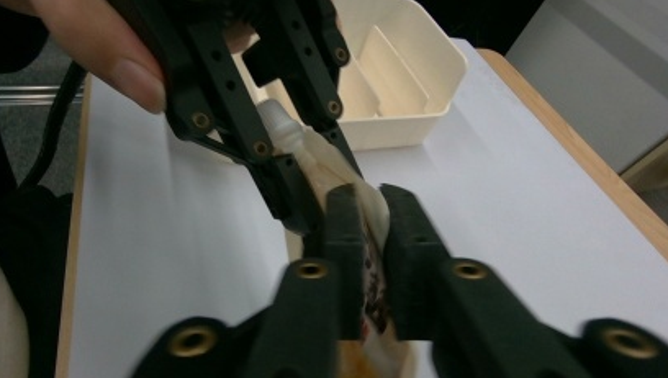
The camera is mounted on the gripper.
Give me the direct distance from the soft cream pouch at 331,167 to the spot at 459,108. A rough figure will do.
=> 14 inches.
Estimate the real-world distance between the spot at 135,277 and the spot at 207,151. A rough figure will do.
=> 5 inches.
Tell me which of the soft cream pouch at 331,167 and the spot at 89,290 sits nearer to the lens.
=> The soft cream pouch at 331,167.
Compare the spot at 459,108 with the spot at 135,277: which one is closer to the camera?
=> The spot at 135,277.
